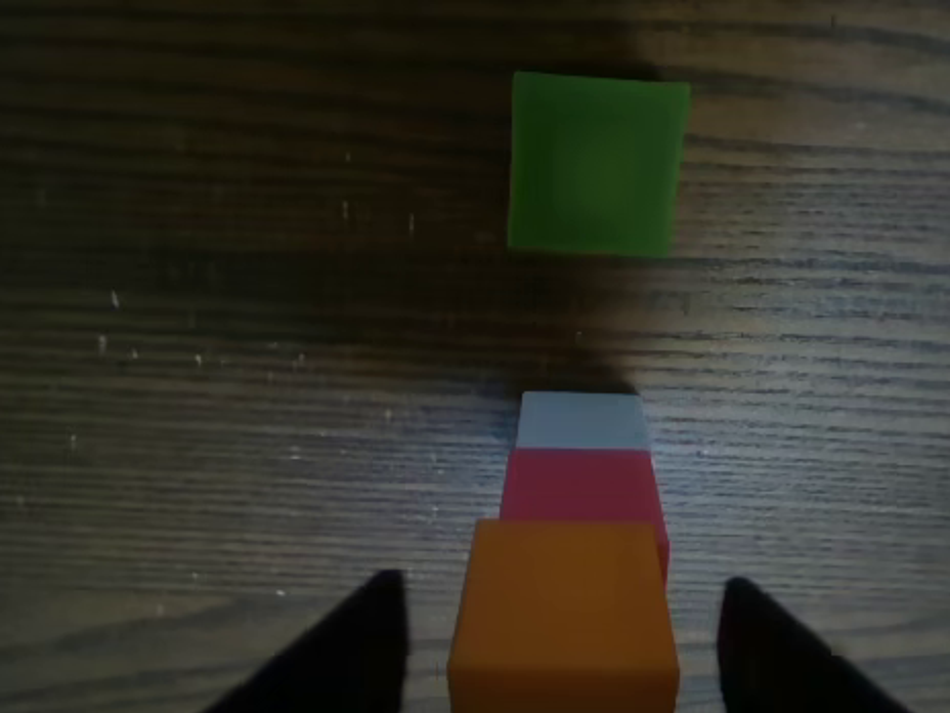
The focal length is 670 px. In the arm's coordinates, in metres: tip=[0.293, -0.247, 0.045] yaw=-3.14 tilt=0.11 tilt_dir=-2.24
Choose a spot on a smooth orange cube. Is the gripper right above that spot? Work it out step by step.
Smooth orange cube: at (562, 668)
Where the gripper would land: (555, 437)
Offset right in the picture: about 0.000 m
Offset up in the picture: about 0.011 m (measured in the arm's xy plane; from this camera angle, the point appears below the landing spot)
Picture right, in the arm's axes = (cos(yaw), sin(yaw)) = (cos(-3.14), sin(-3.14)) = (-1.000, -0.002)
Picture up, in the arm's axes = (-sin(yaw), cos(yaw)) = (0.002, -1.000)
Move = offset right * picture right + offset up * picture up = 0.000 * (-1.000, -0.002) + 0.011 * (0.002, -1.000) = (0.000, -0.011) m
Goal = tip + move = (0.293, -0.247) + (0.000, -0.011) = (0.293, -0.258) m
Distance to move = sqrt(0.000^2 + (-0.011)^2) = 0.011 m
Lined up (within 0.02 m)? 0.011 < 0.02, so yes
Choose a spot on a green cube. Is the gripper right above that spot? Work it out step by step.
Green cube: at (598, 126)
Where the gripper would land: (555, 437)
Offset right in the picture: about 0.007 m
Offset up in the picture: about 0.066 m
Picture right, in the arm's axes = (cos(yaw), sin(yaw)) = (cos(-3.14), sin(-3.14)) = (-1.000, -0.002)
Picture up, in the arm's axes = (-sin(yaw), cos(yaw)) = (0.002, -1.000)
Move = offset right * picture right + offset up * picture up = 0.007 * (-1.000, -0.002) + 0.066 * (0.002, -1.000) = (-0.007, -0.066) m
Goal = tip + move = (0.293, -0.247) + (-0.007, -0.066) = (0.286, -0.313) m
Distance to move = sqrt((-0.007)^2 + (-0.066)^2) = 0.066 m
Lined up (within 0.02 m)? 0.066 >= 0.02, so no
